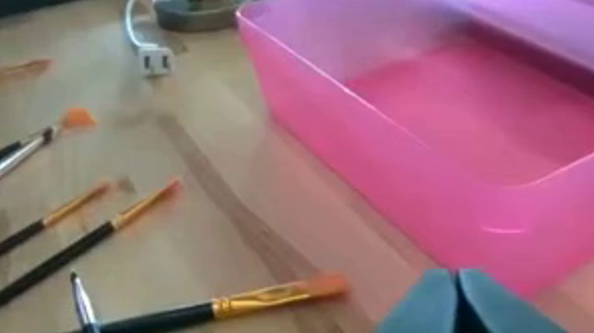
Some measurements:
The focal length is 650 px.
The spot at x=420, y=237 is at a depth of 11.7in.
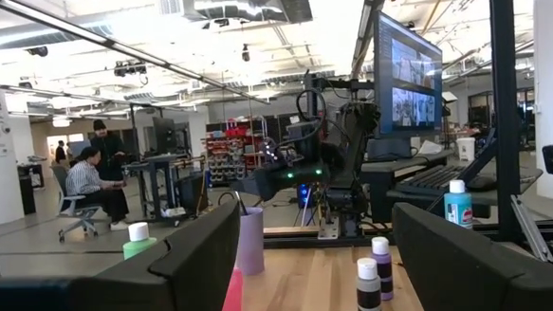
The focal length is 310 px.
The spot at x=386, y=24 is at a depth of 36.6in.
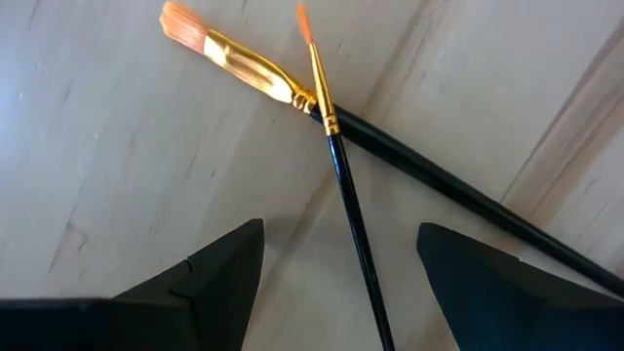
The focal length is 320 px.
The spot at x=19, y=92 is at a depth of 4.1in.
